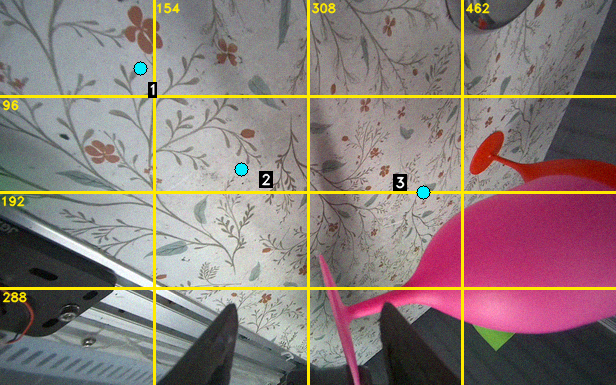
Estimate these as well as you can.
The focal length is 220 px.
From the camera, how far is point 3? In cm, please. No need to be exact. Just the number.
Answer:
35
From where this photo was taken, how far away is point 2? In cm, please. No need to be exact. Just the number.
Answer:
19
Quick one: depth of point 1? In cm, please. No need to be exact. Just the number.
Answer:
13
